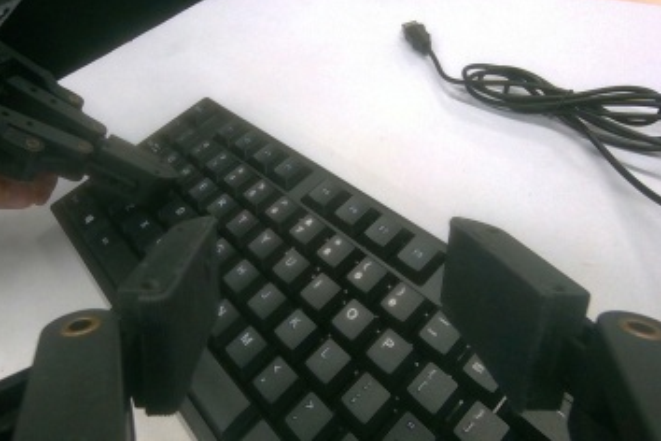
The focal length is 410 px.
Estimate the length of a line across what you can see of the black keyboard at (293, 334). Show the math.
True size: about 12.8 cm
Edges: (185, 418), (426, 232)
Apparent size = sqrt((426 - 185)^2 + (418 - 232)^2) = 304 px
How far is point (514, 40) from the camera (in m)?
0.30
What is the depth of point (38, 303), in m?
0.23
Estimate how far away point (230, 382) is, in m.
0.16
